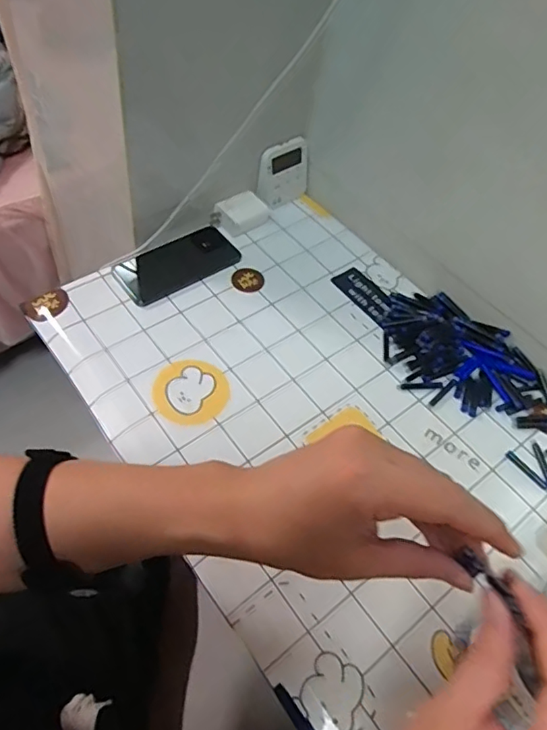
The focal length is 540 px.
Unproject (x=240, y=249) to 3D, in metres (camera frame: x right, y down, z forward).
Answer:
(-0.043, -0.149, 0.682)

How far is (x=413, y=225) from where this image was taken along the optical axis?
0.691 meters

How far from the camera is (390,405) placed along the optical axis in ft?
1.909

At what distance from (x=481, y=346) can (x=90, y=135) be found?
0.827 metres

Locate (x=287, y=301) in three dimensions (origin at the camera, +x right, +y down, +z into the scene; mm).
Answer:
(16, -78, 647)

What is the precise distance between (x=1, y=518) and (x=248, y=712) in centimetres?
90.7

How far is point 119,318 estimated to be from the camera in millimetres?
597

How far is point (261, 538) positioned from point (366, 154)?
555 millimetres

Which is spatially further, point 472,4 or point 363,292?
point 363,292

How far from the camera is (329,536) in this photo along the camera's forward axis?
0.935 ft

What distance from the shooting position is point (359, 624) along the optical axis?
0.454 metres

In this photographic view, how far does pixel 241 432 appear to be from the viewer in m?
0.541

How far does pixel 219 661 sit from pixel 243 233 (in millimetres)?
814

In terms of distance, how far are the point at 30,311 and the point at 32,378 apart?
908 millimetres

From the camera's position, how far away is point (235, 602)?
0.451 metres

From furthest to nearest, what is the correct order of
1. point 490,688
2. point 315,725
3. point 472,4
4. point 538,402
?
point 538,402, point 472,4, point 315,725, point 490,688

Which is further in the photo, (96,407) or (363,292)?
(363,292)

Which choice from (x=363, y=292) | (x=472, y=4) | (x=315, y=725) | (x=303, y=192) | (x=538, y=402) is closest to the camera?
(x=315, y=725)

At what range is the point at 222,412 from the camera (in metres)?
0.541

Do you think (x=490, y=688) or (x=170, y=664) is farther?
(x=170, y=664)

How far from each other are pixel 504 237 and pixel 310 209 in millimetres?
258

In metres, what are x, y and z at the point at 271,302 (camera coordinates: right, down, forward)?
(-0.004, -0.076, 0.645)

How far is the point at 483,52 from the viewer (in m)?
0.546
